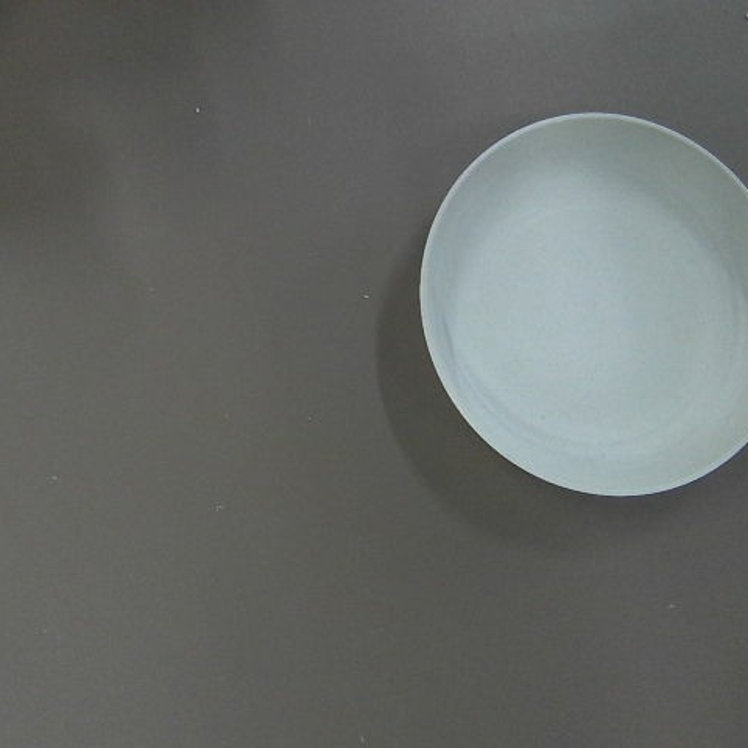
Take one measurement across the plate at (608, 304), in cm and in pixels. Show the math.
Real span ≈ 20.5 cm
Edges: (468, 167), (746, 444)
Span in the image = √((746 − 468)² + (444 − 167)²) = 392 px
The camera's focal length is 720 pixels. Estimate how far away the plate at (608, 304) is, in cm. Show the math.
Distance from the camera = focal length × real span ÷ span in the image = 720 × 20.5 ÷ 392 = 37.7 cm
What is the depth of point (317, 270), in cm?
38.2
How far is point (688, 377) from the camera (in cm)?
39.5
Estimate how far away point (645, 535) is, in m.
0.385
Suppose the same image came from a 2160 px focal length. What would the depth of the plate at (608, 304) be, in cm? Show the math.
Distance from the camera = focal length × real span ÷ span in the image = 2160 × 20.5 ÷ 392 = 113.0 cm
